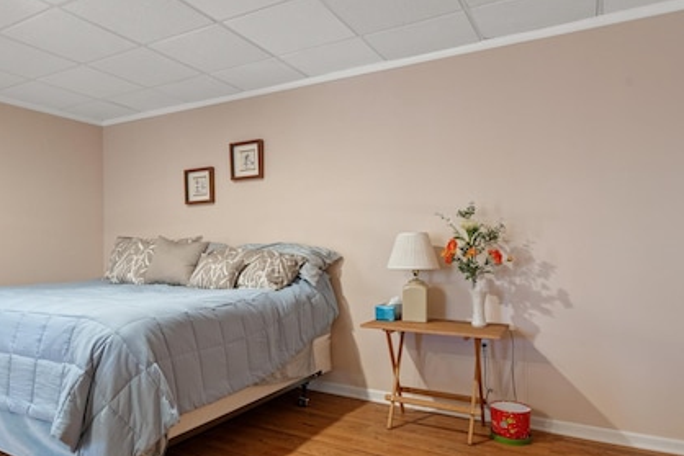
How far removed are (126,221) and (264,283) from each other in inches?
83.8

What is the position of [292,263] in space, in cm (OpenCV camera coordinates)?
(-34, 24, 330)

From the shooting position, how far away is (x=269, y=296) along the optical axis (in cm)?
295

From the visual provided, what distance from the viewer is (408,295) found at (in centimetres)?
314

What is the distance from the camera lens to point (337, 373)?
11.9ft

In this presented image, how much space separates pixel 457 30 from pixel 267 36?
108 cm

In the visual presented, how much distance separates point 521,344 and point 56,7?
3.13 meters

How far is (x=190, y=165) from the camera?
167 inches

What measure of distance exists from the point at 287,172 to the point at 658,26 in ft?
7.57

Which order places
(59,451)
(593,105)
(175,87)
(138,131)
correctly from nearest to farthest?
(59,451), (593,105), (175,87), (138,131)

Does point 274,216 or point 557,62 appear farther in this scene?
point 274,216

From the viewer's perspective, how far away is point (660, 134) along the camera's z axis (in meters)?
2.86

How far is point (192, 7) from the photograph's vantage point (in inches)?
101

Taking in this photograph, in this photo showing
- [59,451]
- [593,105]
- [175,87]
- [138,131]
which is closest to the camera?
[59,451]

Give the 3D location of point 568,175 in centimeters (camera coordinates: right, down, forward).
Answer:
(123, -28, 303)

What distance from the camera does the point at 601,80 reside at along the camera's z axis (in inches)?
117

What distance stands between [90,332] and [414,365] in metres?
2.11

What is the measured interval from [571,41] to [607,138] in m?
0.58

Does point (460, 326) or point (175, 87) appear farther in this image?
point (175, 87)

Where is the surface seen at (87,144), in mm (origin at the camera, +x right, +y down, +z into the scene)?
(-2439, -799, 4576)

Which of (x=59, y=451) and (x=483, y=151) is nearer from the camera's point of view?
(x=59, y=451)

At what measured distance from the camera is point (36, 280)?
13.2 feet

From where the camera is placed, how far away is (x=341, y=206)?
3.63 meters
